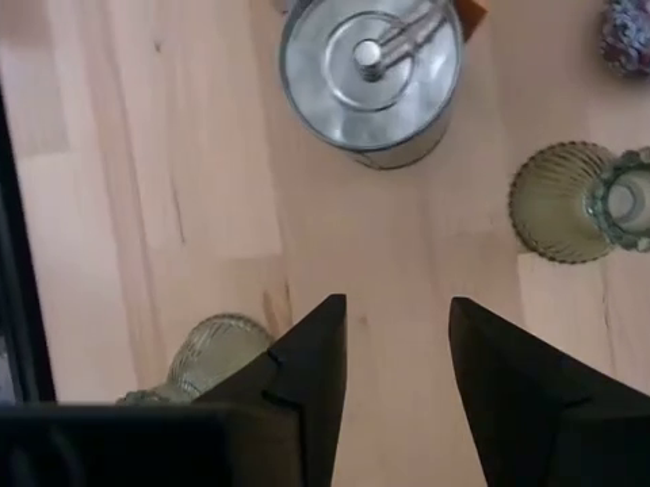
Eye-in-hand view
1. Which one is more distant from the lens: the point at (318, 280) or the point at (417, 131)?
Looks like the point at (318, 280).
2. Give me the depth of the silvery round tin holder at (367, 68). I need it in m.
Somewhere near 0.172 meters.
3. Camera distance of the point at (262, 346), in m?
About 0.277 meters.
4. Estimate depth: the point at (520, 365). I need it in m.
About 0.067 meters from the camera.
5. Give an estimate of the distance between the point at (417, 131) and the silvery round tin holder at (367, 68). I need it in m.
That's roughly 0.032 meters.
